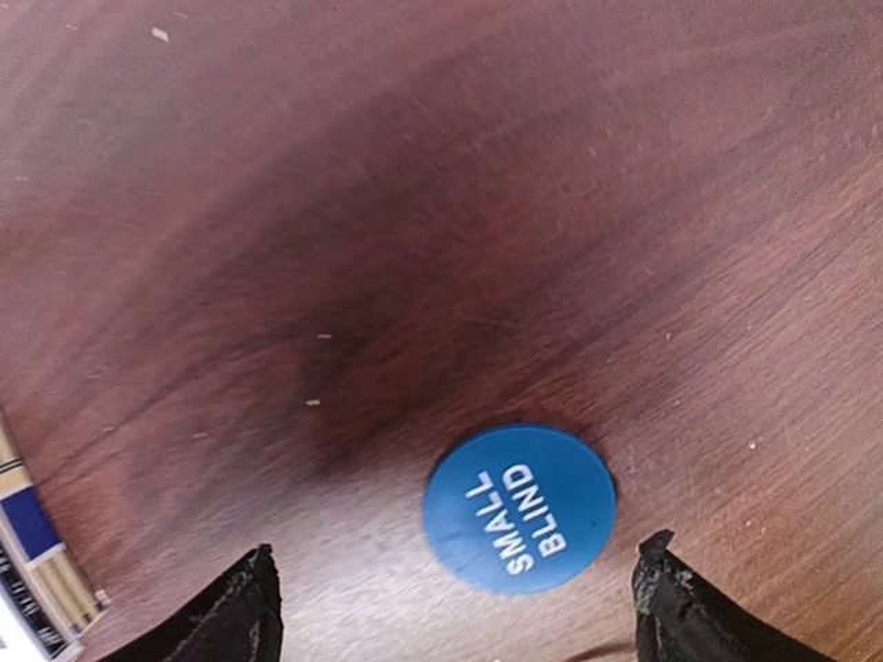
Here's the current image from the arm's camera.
How far do the fingertips need to slide left or right to match up with the blue round button near (519, 506)?
right 16 mm
Estimate how far from the lens the blue round button near (519, 506) is.
108 mm
